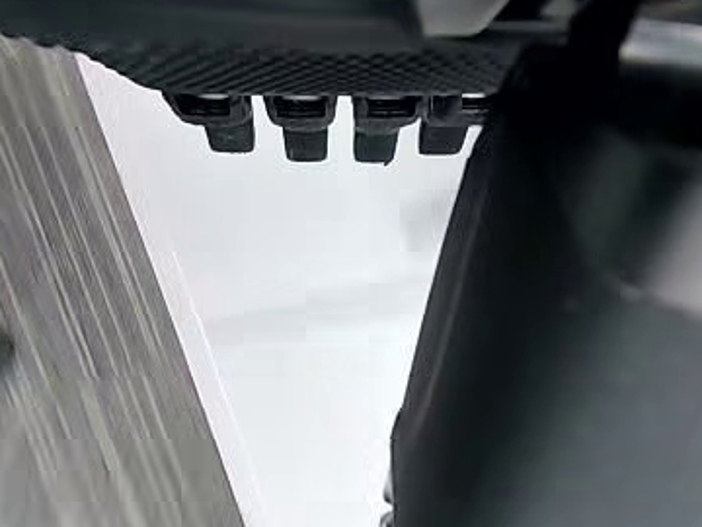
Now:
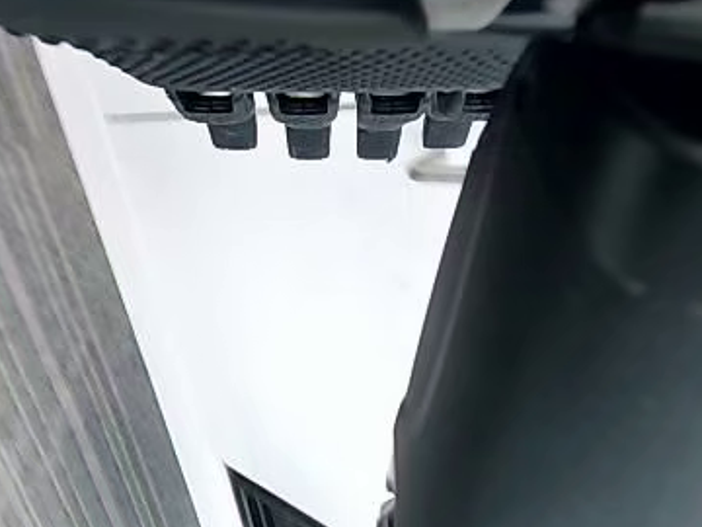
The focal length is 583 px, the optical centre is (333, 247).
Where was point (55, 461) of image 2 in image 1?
out of view
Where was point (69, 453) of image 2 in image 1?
out of view
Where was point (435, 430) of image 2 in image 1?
on the gripper
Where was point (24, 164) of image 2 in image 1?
[141, 383]
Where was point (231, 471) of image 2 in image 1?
out of view
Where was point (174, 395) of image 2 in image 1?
out of view
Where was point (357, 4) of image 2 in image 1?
on the gripper
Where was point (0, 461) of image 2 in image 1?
out of view
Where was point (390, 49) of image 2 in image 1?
on the gripper
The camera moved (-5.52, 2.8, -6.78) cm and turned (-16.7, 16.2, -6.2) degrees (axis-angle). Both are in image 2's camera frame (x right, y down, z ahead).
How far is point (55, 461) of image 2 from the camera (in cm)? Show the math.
In image 1: out of view, so can't triangulate
Depth ≈ 74.0 cm
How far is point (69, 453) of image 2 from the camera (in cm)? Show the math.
In image 1: out of view, so can't triangulate
Depth ≈ 75.1 cm
